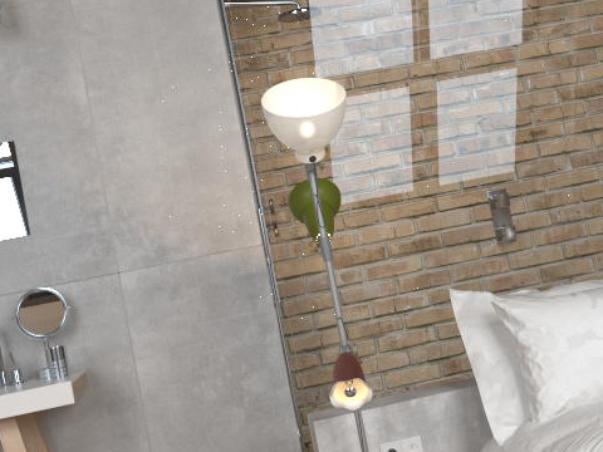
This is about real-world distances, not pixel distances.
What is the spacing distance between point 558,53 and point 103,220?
1.89 metres

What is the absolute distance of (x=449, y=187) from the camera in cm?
397

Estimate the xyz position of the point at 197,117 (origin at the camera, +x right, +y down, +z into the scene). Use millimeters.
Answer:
(-419, -442, 4525)

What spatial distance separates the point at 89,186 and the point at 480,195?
5.13 ft

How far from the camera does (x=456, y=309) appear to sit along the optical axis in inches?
146

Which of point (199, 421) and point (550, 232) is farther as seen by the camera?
point (199, 421)

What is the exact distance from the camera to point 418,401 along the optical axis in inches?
146

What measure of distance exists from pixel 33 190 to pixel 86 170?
22 cm

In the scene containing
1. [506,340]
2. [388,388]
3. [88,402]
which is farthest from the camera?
[88,402]

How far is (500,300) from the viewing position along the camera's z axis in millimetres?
3534

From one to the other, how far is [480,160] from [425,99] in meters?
0.29

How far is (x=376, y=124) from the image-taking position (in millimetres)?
3952

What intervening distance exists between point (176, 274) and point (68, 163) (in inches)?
24.1

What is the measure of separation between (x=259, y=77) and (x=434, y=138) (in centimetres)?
66

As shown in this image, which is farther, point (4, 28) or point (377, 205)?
point (4, 28)

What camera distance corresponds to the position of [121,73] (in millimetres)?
4502

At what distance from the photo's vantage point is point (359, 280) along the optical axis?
3.92 meters

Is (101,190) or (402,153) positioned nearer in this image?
(402,153)

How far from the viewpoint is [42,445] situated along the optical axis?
4342 millimetres

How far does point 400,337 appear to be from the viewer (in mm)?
3929

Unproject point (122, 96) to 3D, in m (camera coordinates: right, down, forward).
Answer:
(-0.72, -0.52, 4.50)

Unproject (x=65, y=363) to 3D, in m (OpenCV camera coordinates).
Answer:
(-0.86, 0.50, 4.15)

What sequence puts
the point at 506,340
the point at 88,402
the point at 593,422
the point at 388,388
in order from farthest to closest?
the point at 88,402
the point at 388,388
the point at 506,340
the point at 593,422
